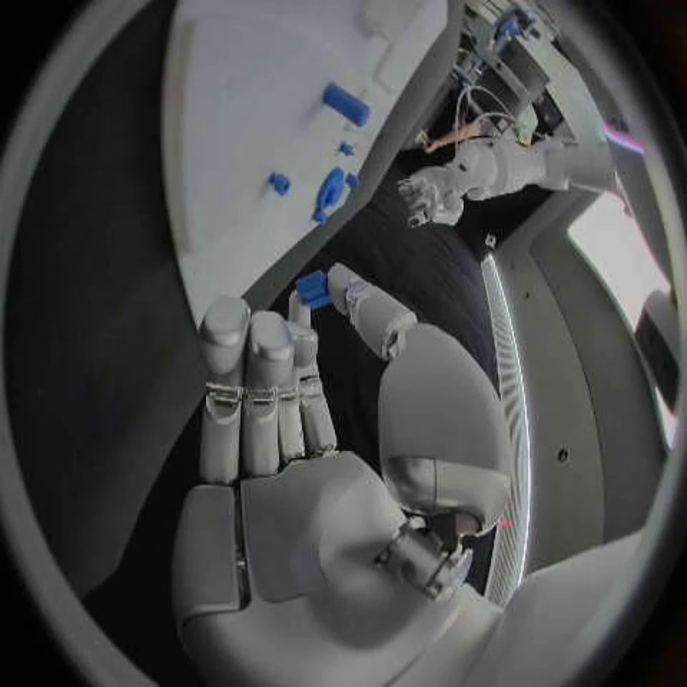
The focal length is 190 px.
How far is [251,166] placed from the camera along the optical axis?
0.100 metres

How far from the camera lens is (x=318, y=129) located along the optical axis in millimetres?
138

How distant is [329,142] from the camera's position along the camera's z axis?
17.8 cm

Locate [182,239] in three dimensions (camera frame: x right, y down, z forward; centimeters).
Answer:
(-9.8, -5.1, 9.1)

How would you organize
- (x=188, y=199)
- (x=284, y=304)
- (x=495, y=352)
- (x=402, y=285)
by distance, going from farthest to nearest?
(x=495, y=352) → (x=402, y=285) → (x=284, y=304) → (x=188, y=199)

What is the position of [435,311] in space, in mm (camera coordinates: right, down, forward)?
(715, -180, 1321)

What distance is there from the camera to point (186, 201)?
0.235 feet

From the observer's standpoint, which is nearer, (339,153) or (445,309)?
(339,153)

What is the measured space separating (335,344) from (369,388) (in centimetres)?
21.7

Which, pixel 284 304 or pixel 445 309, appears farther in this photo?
pixel 445 309

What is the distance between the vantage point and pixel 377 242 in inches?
49.06

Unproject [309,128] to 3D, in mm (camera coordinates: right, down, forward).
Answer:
(-25, -145, 125)

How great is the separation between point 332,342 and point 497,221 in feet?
11.073

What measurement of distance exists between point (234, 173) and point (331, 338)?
2.431 ft

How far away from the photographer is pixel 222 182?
0.287ft

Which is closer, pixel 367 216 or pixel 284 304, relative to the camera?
pixel 284 304

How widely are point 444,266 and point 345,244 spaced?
1.235m

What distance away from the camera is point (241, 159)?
0.089 metres

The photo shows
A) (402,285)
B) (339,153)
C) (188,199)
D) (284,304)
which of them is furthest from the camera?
(402,285)

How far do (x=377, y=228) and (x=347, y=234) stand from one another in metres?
0.344

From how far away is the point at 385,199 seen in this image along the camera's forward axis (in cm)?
160.6

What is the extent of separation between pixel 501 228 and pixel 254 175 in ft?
12.383

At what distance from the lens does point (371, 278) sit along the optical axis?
107.3cm
